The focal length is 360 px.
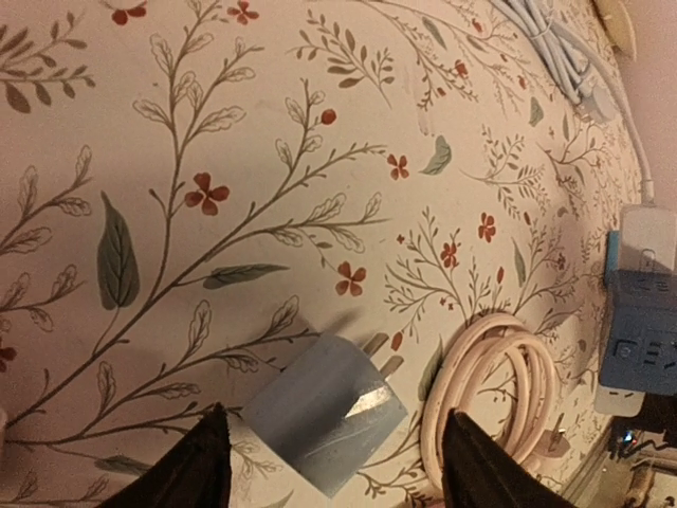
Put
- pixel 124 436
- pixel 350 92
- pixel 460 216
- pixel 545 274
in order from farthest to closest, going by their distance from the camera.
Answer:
pixel 545 274, pixel 460 216, pixel 350 92, pixel 124 436

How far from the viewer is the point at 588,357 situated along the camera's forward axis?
275 millimetres

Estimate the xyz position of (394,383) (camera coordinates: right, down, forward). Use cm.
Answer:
(2.6, 5.8, 14.9)

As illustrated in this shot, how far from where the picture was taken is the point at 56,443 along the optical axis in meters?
0.080

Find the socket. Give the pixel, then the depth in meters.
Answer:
(635, 333), 0.156 meters

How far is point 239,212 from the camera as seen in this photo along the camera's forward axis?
0.385 ft

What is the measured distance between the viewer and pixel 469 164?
0.180m

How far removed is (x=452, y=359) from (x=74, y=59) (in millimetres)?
198

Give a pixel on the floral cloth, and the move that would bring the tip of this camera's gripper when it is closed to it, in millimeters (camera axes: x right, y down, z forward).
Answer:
(264, 159), offset (-25, -83, 29)

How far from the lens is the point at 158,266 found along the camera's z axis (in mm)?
103

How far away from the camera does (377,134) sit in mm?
149

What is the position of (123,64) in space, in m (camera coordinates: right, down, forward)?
(-0.071, -0.062, 0.096)

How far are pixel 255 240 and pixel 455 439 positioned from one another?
87 mm

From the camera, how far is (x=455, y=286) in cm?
17.0

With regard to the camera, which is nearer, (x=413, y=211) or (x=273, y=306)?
(x=273, y=306)

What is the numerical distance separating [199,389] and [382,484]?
10.0 centimetres

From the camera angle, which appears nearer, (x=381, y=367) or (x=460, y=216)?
(x=381, y=367)

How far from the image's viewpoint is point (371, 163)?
146mm

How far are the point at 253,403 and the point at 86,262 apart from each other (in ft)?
0.227
